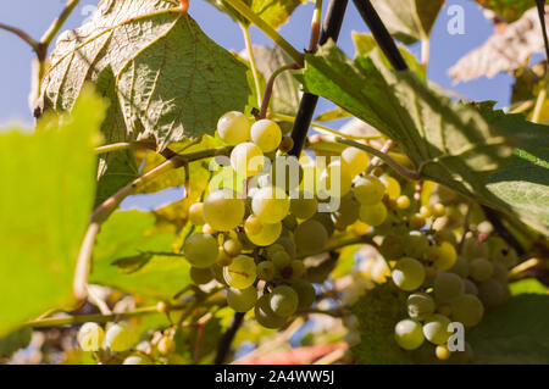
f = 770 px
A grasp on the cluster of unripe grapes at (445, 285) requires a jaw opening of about 62 millimetres.
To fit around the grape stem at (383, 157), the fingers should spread 3 millimetres.
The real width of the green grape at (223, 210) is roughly 15 millimetres.
